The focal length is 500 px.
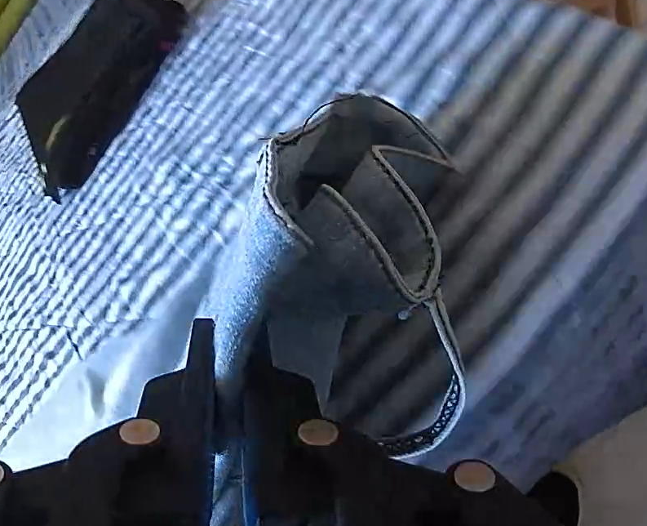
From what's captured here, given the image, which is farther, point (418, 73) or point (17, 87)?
point (17, 87)

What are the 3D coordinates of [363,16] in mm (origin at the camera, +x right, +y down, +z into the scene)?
(34, -172, 329)

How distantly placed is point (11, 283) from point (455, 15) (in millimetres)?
512

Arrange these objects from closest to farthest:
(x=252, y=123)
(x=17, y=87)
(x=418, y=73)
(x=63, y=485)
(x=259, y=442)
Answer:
(x=63, y=485)
(x=259, y=442)
(x=418, y=73)
(x=252, y=123)
(x=17, y=87)

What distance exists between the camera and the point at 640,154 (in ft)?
0.625

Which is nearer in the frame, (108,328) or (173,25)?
(108,328)

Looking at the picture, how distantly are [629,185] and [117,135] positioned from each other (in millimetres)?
450

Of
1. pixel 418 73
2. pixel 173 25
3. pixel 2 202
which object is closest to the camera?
pixel 418 73

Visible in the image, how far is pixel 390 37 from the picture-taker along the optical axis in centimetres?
30.6

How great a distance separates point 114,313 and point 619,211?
0.338 metres

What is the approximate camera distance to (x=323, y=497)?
0.077m

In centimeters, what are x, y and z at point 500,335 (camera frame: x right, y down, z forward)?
(7.6, 3.2, 20.6)

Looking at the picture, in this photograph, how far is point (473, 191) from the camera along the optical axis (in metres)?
0.239

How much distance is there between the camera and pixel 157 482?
74 mm

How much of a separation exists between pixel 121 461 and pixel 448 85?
25.6 centimetres

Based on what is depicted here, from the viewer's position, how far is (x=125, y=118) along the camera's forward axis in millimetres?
464

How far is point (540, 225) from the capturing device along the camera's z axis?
0.696ft

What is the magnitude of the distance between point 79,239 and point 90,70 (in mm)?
179

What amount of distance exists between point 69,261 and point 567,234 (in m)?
0.408

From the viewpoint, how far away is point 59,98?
0.484 meters

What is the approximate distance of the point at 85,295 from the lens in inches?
15.43

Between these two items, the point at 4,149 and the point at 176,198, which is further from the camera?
the point at 4,149

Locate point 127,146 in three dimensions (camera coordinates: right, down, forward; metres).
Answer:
(-0.186, -0.110, 0.448)
